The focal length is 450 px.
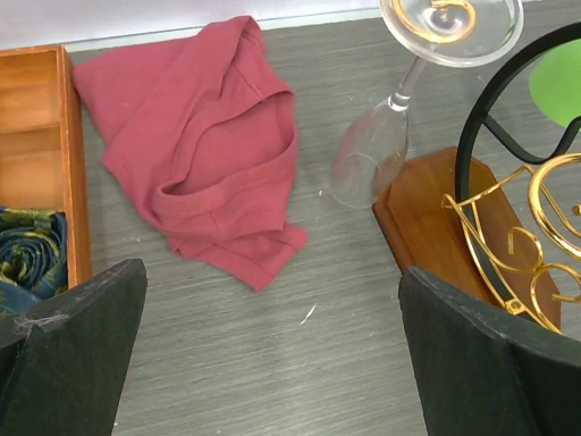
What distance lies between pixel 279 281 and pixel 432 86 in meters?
0.288

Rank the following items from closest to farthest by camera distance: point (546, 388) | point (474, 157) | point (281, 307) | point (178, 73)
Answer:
point (546, 388), point (281, 307), point (178, 73), point (474, 157)

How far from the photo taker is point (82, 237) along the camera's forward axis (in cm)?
39.2

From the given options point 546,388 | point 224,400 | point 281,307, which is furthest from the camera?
point 281,307

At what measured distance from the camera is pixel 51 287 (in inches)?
13.93

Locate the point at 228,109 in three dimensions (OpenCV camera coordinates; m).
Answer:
(-0.063, -0.110, 0.452)

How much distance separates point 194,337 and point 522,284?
1.032ft

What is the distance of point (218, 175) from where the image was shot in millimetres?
427

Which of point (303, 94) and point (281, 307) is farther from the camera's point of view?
point (303, 94)

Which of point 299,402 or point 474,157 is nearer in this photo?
point 299,402

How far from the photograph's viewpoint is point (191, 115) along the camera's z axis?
17.14 inches

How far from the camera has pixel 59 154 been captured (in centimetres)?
43.3

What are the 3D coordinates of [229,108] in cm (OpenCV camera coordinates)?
(-6.2, -11.1, 45.2)

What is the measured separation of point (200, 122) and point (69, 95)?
128 mm

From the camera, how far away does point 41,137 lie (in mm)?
413

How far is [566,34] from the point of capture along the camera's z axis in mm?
274

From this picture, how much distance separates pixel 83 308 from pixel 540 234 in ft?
1.576

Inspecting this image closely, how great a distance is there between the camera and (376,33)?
20.94 inches

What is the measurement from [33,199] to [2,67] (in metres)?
0.138

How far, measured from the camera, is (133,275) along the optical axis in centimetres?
13.6

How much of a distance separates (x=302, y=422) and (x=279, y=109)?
0.305 meters

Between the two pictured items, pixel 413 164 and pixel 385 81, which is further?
pixel 385 81

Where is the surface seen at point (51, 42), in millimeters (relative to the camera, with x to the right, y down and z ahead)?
(-269, -198, 490)
